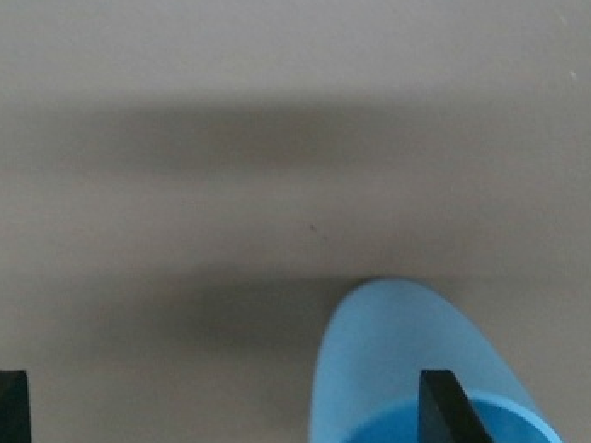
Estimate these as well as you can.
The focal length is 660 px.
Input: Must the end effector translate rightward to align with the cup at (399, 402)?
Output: Yes.
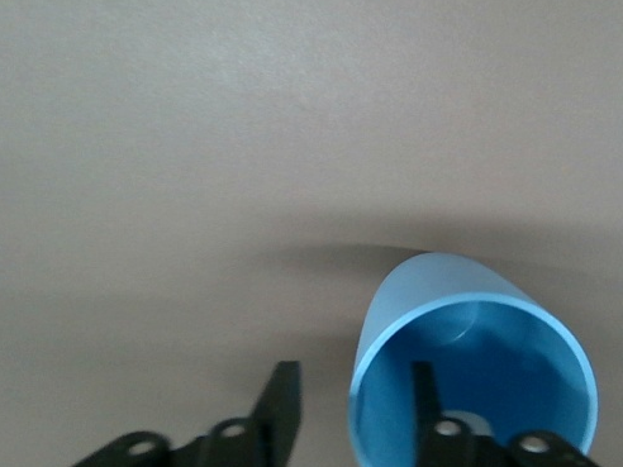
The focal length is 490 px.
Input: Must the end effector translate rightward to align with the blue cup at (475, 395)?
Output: Yes.
